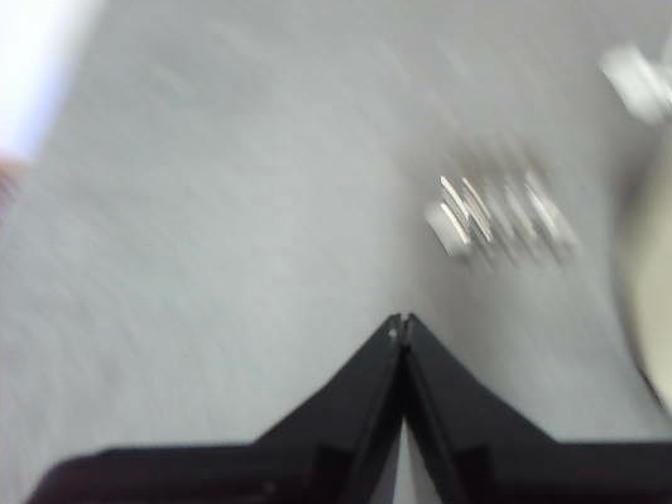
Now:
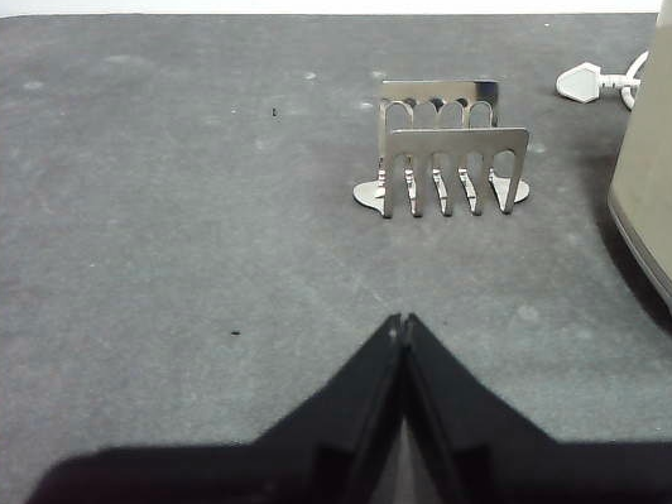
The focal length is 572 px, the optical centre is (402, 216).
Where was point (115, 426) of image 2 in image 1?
hidden
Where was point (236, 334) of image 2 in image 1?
hidden
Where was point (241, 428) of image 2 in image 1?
hidden
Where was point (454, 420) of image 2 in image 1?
on the gripper
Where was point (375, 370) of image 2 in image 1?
on the gripper
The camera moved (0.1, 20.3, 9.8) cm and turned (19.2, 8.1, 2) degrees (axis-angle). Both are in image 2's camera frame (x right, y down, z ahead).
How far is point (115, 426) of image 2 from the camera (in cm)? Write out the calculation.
In image 1: hidden, so can't triangulate
Depth ≈ 22.7 cm
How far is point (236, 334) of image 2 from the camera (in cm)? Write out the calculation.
In image 1: hidden, so can't triangulate
Depth ≈ 26.8 cm
